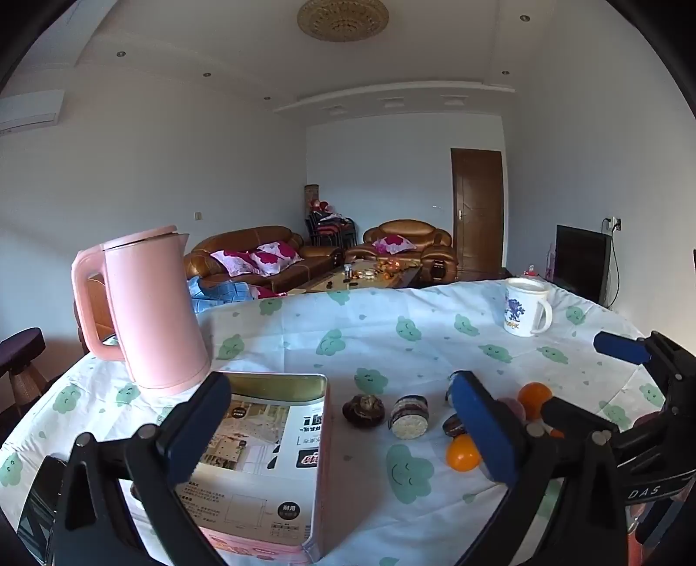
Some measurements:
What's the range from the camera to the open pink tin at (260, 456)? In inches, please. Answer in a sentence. I'd estimate 8.8 inches.
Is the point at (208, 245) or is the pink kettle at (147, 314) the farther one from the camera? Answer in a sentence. The point at (208, 245) is further.
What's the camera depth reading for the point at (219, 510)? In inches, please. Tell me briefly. 6.1 inches, roughly.
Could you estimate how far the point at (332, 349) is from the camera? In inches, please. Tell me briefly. About 17.2 inches from the camera.
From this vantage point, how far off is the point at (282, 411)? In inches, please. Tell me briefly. Estimated at 11.5 inches.
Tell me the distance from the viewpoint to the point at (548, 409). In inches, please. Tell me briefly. Roughly 4.2 inches from the viewpoint.
